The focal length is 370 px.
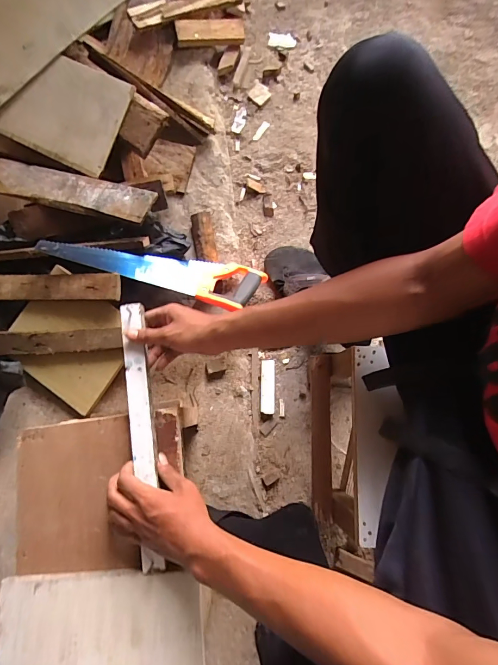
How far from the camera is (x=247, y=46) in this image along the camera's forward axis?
36.76 inches

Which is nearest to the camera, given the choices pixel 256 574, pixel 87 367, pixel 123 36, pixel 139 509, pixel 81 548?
pixel 256 574

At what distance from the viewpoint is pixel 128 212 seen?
703 millimetres

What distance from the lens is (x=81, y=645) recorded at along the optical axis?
440 millimetres

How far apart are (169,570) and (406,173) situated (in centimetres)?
57.5

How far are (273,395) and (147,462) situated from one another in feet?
1.14

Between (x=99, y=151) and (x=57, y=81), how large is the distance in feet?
0.57

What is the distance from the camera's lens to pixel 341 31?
0.98 meters

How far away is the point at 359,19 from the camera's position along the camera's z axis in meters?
0.99

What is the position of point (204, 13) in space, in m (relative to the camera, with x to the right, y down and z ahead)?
(-0.110, -0.779, 0.894)

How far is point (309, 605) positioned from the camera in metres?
0.32

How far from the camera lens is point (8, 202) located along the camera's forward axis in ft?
2.44

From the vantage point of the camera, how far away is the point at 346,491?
2.246 ft

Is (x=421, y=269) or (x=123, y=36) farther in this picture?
(x=123, y=36)

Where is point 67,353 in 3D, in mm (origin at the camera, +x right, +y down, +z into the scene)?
(-347, 41, 699)

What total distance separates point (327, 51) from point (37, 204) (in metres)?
0.82

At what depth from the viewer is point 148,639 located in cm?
44.2

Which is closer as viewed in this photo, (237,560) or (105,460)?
(237,560)

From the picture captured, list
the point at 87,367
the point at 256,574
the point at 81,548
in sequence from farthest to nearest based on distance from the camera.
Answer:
1. the point at 87,367
2. the point at 81,548
3. the point at 256,574

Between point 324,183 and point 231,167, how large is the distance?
441mm

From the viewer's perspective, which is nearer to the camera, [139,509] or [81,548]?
[139,509]

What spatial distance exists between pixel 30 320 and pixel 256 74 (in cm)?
79.9

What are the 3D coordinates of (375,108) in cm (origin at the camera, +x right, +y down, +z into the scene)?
(13.8, -24.5, 39.9)
